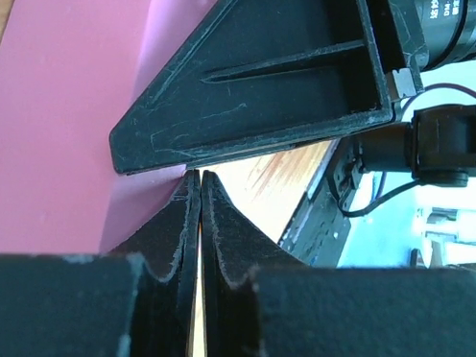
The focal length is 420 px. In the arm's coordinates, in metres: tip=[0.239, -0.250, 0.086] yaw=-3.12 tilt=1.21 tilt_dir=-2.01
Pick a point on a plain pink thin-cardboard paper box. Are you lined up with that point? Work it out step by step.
Plain pink thin-cardboard paper box: at (107, 13)
Spot straight below the gripper: (68, 175)
Error right in the picture ≈ -0.031 m, ignoring height (the point only appears right of the landing spot because of the viewpoint)
Error up in the picture ≈ 0.056 m
Picture right, in the arm's axes = (cos(yaw), sin(yaw)) = (cos(-3.12), sin(-3.12)) = (-1.000, -0.022)
Picture up, in the arm's axes = (-sin(yaw), cos(yaw)) = (0.022, -1.000)
Move = error right · picture right + error up · picture up = -0.031 · (-1.000, -0.022) + 0.056 · (0.022, -1.000) = (0.032, -0.055) m
Target = tip + move = (0.239, -0.250) + (0.032, -0.055) = (0.271, -0.305) m
Distance to move = √(0.032² + (-0.055)²) = 0.064 m
Lined up (within 0.02 m)? 0.064 ≥ 0.02, so no
